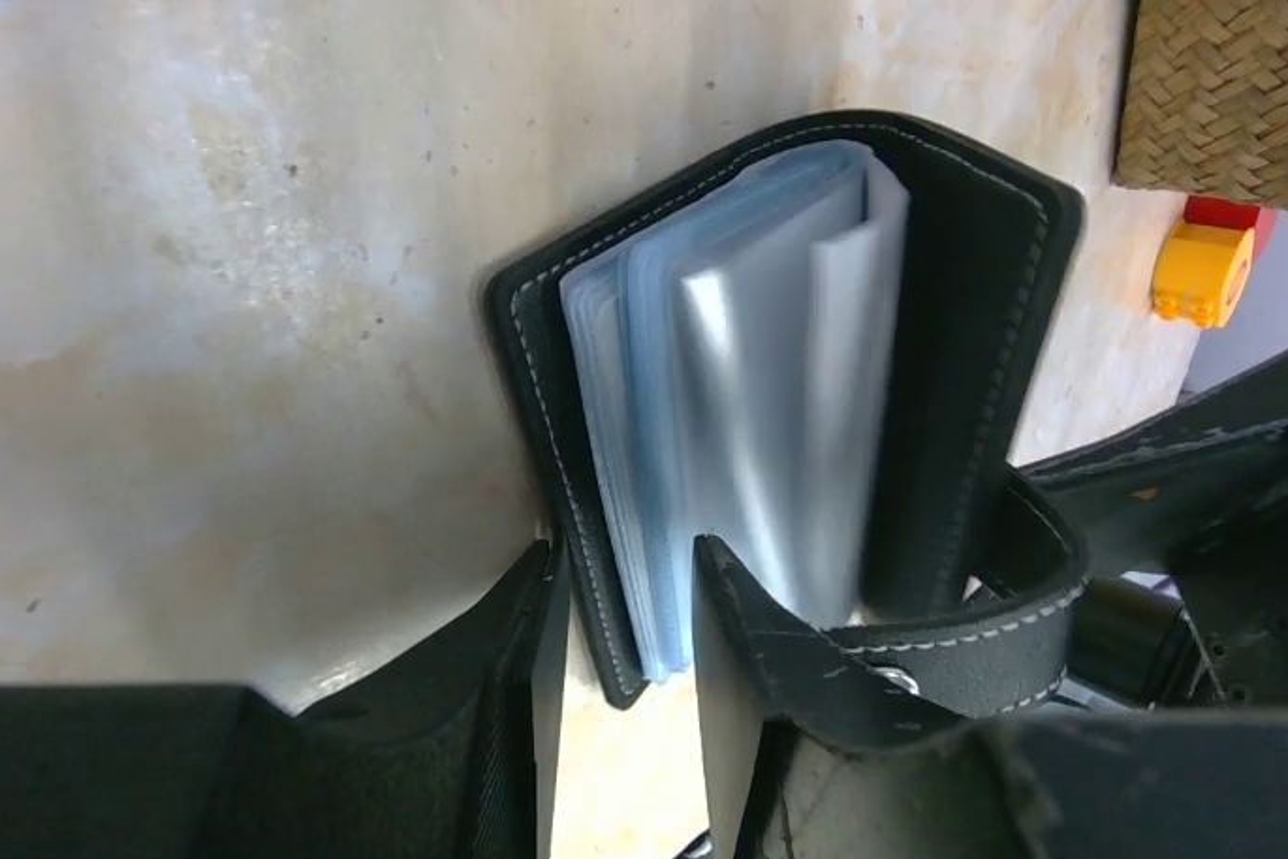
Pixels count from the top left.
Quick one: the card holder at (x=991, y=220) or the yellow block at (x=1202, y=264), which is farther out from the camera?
yellow block
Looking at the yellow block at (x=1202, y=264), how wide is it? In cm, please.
4.7
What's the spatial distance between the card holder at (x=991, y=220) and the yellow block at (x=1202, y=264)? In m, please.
0.349
